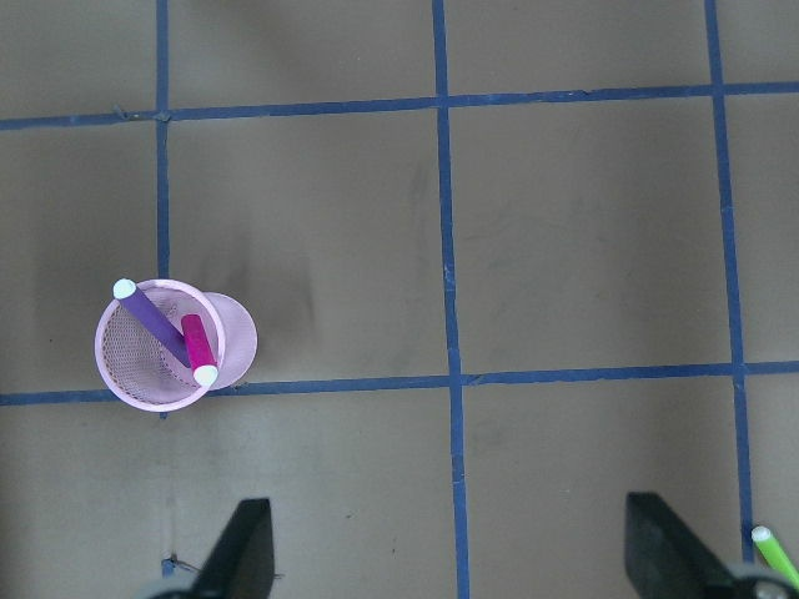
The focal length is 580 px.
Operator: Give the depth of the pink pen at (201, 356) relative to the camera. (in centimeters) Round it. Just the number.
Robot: 40
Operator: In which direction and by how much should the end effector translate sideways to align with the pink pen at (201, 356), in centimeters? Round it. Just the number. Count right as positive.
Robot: -15
